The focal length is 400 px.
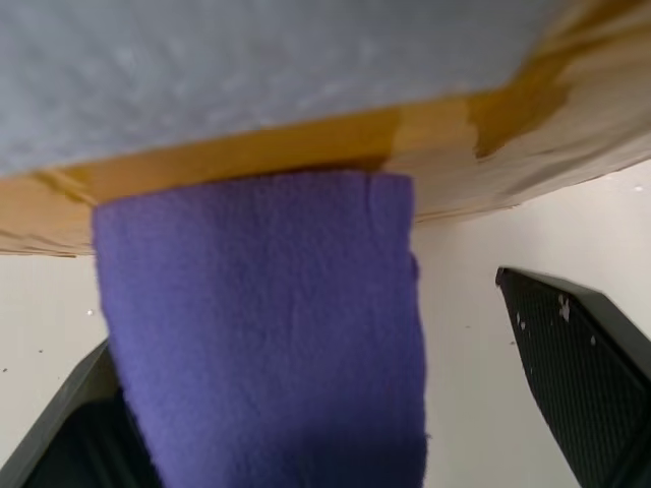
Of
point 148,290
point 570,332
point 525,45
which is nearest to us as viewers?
point 525,45

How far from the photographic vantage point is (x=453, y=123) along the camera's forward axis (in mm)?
44

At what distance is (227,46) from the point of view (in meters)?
0.028

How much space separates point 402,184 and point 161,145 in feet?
0.104

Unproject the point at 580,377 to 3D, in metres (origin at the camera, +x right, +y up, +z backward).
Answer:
(0.045, -0.023, -0.070)

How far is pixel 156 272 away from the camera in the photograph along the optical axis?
50mm

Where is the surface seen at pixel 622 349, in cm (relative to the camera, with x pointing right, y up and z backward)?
(4.6, -1.6, -6.2)

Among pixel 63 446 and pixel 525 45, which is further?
pixel 63 446

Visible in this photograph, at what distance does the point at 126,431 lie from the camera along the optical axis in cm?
6.5

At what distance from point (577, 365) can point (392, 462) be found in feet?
0.127

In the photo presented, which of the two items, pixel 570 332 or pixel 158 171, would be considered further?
pixel 570 332

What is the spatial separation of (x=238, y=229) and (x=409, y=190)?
0.97 inches

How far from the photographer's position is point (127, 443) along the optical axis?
0.214 feet

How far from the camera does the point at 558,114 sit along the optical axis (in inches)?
1.76

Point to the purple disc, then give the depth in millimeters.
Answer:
(265, 336), 52 millimeters

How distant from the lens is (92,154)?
39 mm

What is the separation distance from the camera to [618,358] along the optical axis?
0.202ft
